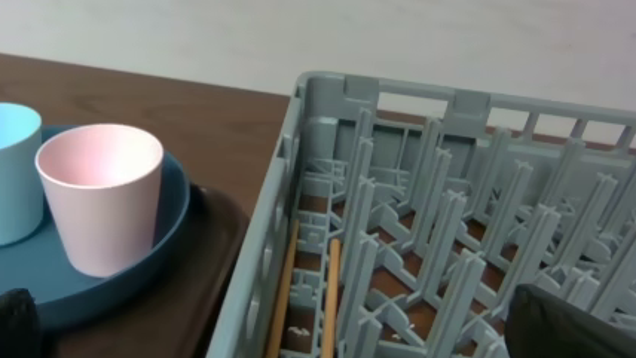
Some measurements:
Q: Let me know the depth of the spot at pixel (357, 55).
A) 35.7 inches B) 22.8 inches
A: B)
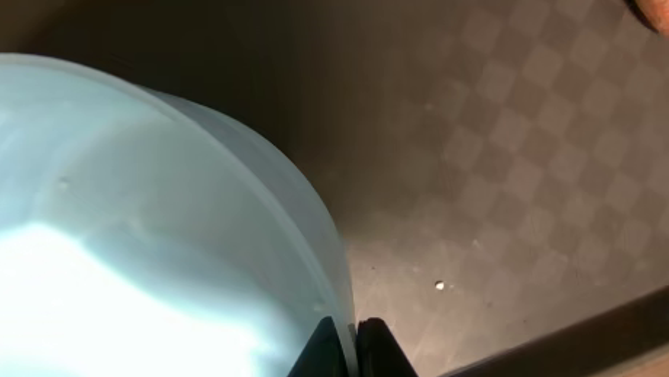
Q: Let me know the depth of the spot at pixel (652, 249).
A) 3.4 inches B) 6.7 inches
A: B)
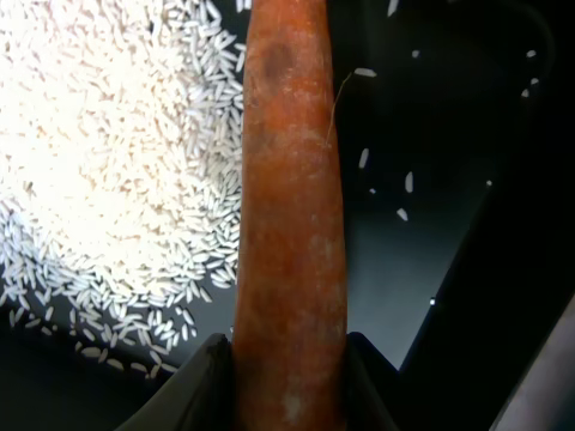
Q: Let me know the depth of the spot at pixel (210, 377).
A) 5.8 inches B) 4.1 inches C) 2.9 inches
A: C)
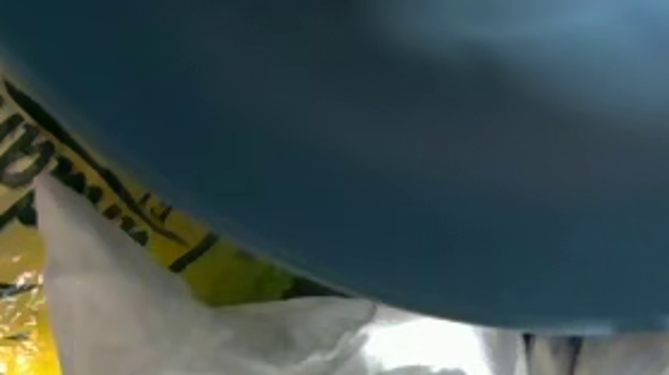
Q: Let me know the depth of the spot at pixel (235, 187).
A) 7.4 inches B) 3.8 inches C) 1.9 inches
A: B)
